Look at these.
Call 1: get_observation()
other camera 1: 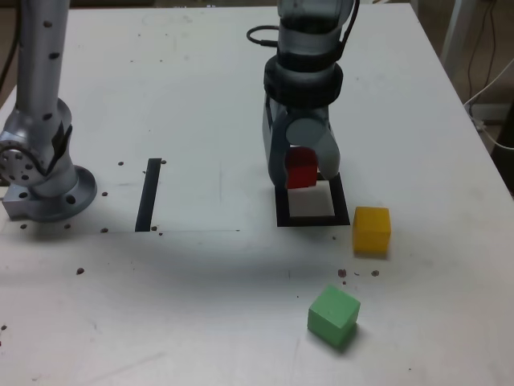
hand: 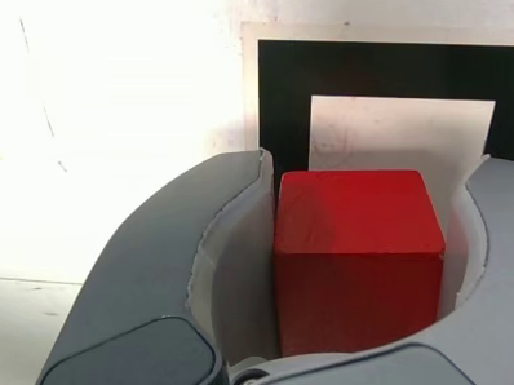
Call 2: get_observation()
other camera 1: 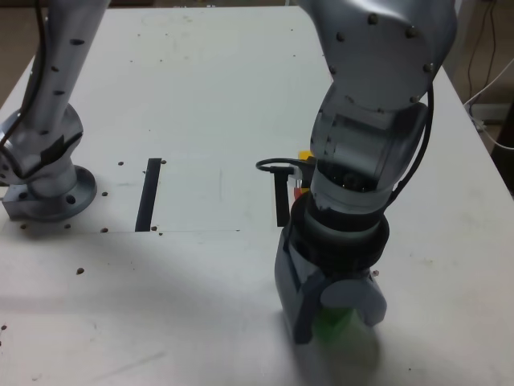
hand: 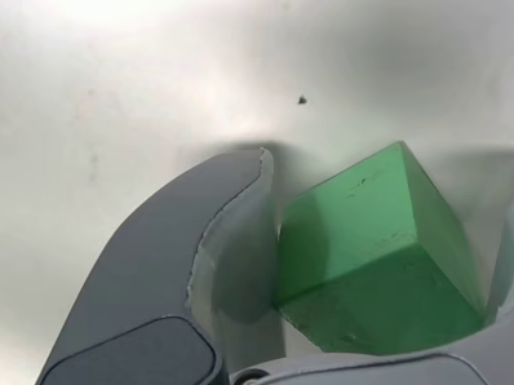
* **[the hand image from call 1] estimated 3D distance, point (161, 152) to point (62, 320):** 11 cm
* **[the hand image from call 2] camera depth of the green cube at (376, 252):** 11 cm
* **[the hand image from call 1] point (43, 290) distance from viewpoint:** 23 cm
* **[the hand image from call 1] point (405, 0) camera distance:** 15 cm
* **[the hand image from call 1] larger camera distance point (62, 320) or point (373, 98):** point (62, 320)
